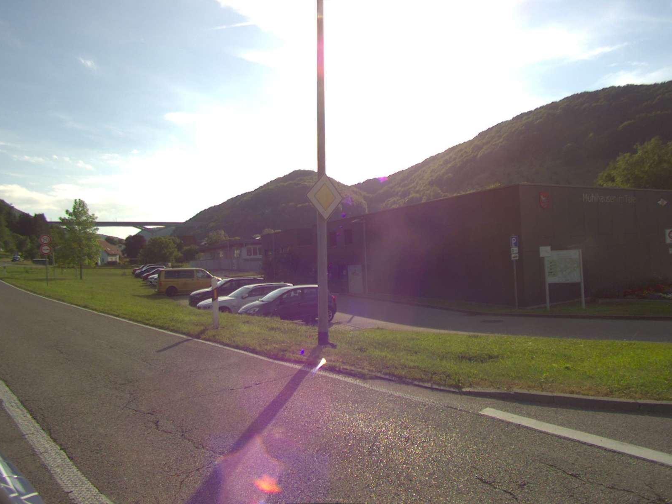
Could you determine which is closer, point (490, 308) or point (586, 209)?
point (490, 308)

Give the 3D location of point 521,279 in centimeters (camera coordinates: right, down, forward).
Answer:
(861, 124, 1968)

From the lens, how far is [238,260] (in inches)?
2727

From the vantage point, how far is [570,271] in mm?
16841

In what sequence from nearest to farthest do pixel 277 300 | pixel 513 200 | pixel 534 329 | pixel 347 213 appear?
pixel 347 213, pixel 534 329, pixel 277 300, pixel 513 200

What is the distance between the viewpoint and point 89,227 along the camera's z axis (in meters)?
41.7

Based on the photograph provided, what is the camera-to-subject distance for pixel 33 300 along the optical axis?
16126mm

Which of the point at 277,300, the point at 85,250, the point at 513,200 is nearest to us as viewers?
the point at 277,300

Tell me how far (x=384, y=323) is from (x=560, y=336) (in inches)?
259

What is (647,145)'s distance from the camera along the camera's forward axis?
51471 millimetres

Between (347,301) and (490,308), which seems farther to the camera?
(347,301)

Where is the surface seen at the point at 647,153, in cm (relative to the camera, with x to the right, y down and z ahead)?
(3729, -1144, 5094)

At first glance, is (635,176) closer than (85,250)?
No

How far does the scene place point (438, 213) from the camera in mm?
24216

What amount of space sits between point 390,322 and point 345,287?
17.6 meters

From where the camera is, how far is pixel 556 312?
16.3 m

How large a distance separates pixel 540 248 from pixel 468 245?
5.55 metres

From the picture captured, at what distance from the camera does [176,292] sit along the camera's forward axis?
30.3 m

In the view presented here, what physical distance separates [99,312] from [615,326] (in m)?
15.4

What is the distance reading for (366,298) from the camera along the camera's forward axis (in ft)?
84.8

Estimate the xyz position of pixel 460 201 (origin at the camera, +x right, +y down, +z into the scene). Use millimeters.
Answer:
(6728, -2638, 22798)

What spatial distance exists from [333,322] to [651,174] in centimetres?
4983

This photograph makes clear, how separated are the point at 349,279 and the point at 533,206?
14550 millimetres
